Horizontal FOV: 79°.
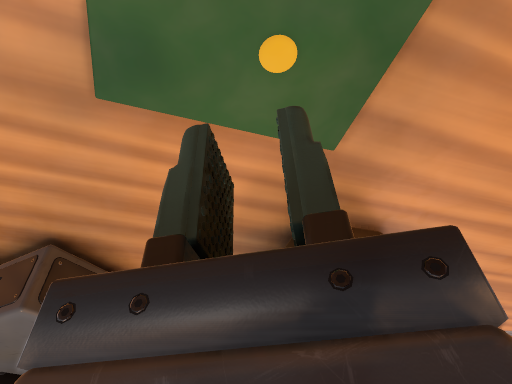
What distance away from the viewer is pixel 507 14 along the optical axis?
203mm

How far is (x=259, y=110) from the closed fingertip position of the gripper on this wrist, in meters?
0.12

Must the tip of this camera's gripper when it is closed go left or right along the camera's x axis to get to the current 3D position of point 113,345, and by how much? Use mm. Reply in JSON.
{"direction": "left", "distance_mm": 27}

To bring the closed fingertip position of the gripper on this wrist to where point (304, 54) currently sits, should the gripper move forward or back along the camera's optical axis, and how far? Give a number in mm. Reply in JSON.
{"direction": "forward", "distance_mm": 80}

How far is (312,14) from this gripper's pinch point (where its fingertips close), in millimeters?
117

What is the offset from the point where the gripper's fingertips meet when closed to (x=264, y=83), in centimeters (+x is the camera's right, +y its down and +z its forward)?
(0.8, -6.2, 9.5)

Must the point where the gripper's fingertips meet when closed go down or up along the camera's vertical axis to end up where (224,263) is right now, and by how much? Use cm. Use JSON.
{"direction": "down", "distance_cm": 3.3}

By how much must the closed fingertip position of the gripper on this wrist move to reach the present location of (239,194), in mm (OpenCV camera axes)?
(-16, 20, 202)

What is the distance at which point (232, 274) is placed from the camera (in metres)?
0.07

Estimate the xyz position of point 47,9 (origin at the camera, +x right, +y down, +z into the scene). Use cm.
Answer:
(-12.9, -11.3, 19.1)

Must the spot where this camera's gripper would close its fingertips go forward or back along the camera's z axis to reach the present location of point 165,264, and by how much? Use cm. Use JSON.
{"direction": "back", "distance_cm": 5.7}

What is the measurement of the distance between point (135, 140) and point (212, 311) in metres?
0.24

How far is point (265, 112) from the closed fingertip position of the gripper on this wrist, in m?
0.12

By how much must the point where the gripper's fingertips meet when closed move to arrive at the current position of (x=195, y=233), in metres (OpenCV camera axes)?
(-0.015, 0.028, -0.045)

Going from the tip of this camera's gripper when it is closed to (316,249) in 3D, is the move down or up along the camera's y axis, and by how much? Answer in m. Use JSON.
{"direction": "down", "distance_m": 0.029}

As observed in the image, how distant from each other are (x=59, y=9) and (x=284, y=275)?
8.75 inches

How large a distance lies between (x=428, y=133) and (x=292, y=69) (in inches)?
5.75

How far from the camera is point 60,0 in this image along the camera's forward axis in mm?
187

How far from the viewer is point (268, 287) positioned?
0.208ft

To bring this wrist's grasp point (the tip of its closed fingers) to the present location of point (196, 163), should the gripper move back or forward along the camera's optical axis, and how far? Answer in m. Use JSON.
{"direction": "back", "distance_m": 0.026}
